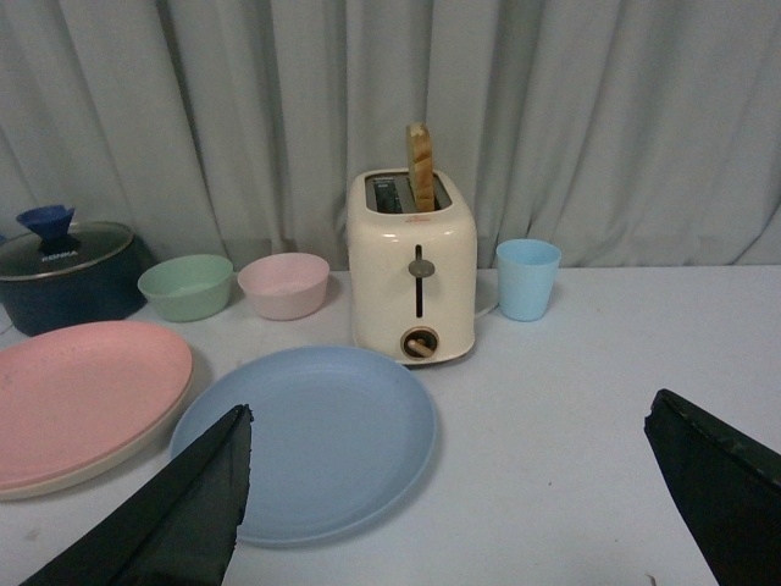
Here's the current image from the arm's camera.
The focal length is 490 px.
From the jaws, how far left or right is the blue plate at (313, 437)? (in millimeters) No need to be exact. Number only. Positive means right.
-79
How far is it, along the gripper's heading, from the fingertips to the blue plate at (313, 437)? (in millimeters) No need to be exact. Number only.
241
